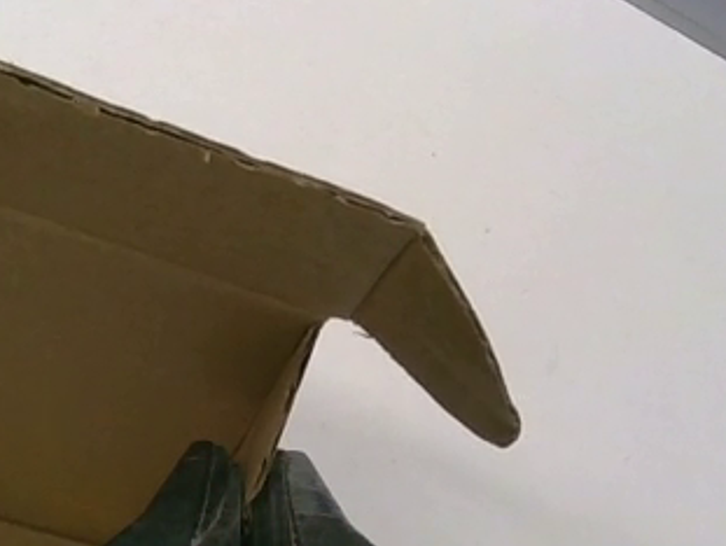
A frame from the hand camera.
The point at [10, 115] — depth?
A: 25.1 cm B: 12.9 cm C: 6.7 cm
B
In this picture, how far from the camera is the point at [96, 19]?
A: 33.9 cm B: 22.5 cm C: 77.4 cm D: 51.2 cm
A
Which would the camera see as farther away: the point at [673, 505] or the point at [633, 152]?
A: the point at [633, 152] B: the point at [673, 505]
A
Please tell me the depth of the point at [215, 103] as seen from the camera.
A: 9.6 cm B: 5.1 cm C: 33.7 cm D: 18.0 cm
C
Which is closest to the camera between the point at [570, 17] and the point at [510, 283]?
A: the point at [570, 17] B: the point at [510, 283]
B
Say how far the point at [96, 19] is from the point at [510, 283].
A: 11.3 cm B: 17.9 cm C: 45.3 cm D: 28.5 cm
B
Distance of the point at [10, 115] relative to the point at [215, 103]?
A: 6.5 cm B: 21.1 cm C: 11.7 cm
B
